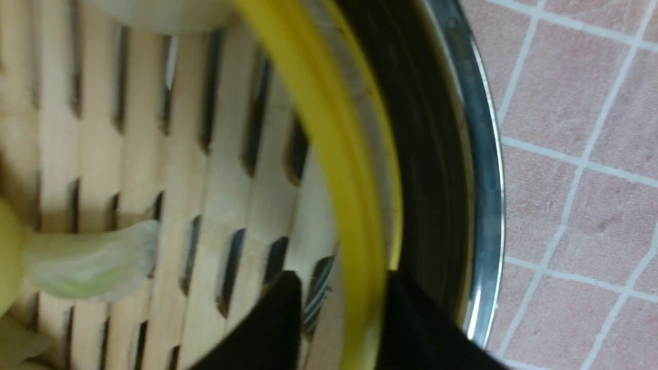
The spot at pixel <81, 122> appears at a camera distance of 15.9 centimetres.
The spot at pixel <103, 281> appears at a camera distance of 16.6 centimetres.
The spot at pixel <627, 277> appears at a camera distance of 19.0 centimetres.
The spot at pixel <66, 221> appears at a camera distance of 16.9 centimetres.
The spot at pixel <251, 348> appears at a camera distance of 7.9 centimetres.
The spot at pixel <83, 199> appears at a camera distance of 16.7 centimetres.
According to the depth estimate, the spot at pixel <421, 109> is 13.0 centimetres from the camera.
